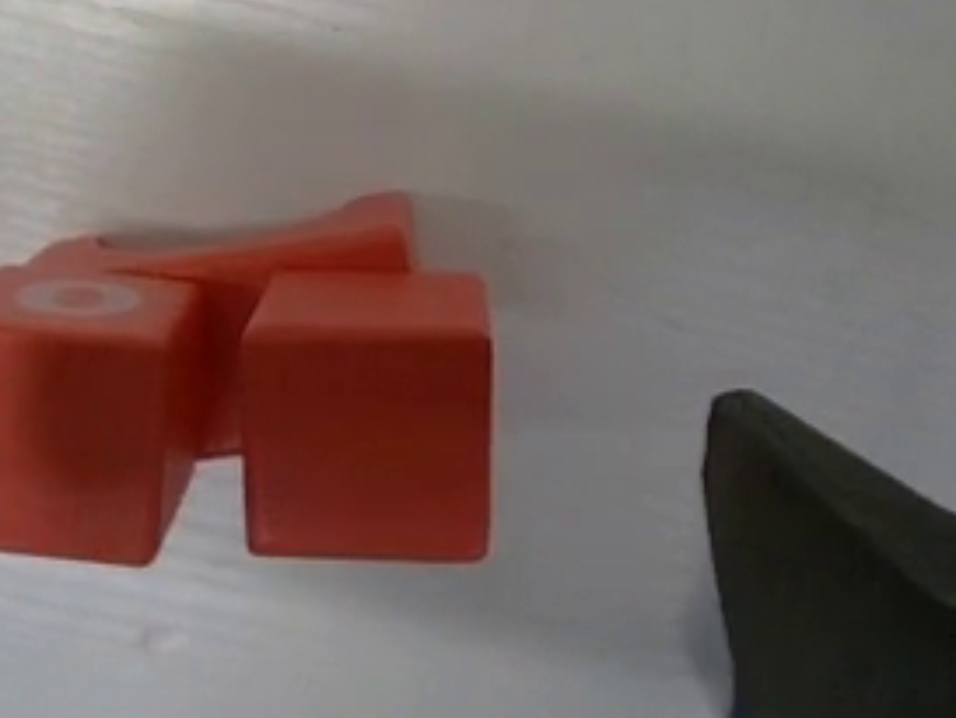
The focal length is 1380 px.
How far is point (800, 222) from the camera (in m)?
0.217
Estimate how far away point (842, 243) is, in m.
0.217
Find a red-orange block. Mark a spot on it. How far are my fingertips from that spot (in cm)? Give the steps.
Where the fingertips would meet: pixel (334, 422), depth ≈ 14.9 cm
Red-orange block: pixel (362, 362), depth ≈ 16.2 cm
Ahead = object depth − fingertip depth = 16.2 − 14.9 = 1.3 cm
Right of the fingertips ≈ 0.3 cm
Down from the fingertips ≈ -0.5 cm
Distance = √(ahead² + right² + down²) = √(1.3² + 0.3² + (-0.5)²) = 1.4 cm
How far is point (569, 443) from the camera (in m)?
0.226
